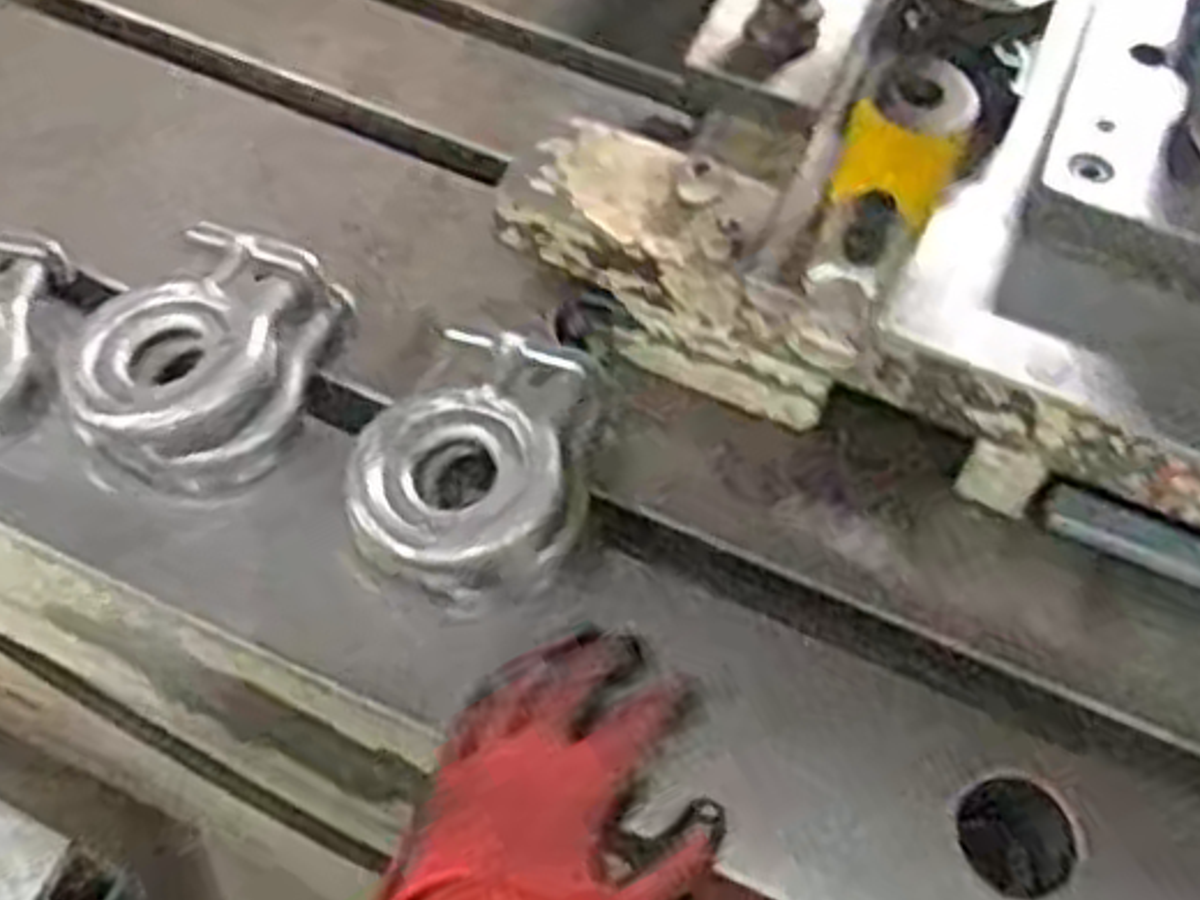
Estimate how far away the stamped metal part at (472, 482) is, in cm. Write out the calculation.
Edges: (460, 330), (460, 600)
Real span ≈ 12.7 cm
Span in the image = 600 - 330 = 270 px
Focal length ≈ 1480 px
Distance from the camera = focal length · real span / span in the image = 1480 · 12.7 / 270 = 69.6 cm
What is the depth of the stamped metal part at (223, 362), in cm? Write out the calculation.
Edges: (274, 242), (131, 478)
Real span ≈ 13.5 cm
Span in the image = √((274 - 131)² + (478 - 242)²) = 276 px
Distance from the camera = focal length · real span / span in the image = 1480 · 13.5 / 276 = 72.4 cm
